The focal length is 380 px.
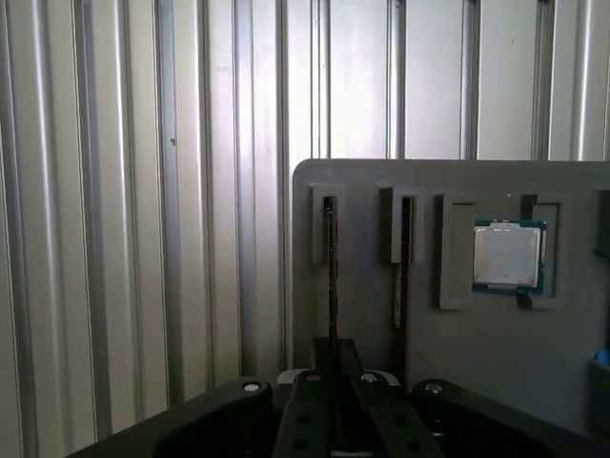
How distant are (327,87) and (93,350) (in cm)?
18.6

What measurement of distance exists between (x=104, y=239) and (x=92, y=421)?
0.100m

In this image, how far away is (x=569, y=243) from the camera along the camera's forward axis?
0.196 meters

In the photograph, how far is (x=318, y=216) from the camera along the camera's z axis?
6.87 inches

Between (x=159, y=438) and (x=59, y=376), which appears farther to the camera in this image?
(x=59, y=376)

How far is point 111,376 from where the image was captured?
0.202 metres

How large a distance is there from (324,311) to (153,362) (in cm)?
9.6

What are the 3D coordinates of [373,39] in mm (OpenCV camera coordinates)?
(35, -100, 193)

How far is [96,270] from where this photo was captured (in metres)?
0.197

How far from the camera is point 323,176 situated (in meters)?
0.189

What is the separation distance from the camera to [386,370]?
197 mm

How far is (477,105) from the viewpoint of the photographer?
0.197 meters

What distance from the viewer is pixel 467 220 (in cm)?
18.5

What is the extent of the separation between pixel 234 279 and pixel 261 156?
66 millimetres

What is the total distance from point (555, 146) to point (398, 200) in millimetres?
101

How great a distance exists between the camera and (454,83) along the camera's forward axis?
0.195 m

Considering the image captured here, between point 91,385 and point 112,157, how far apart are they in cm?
12.2

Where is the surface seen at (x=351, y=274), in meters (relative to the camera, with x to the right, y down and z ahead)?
(0.023, 0.021, 0.193)

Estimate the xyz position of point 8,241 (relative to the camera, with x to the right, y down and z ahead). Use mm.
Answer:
(-155, 4, 194)

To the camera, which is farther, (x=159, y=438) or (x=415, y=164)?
(x=415, y=164)

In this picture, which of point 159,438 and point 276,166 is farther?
point 276,166
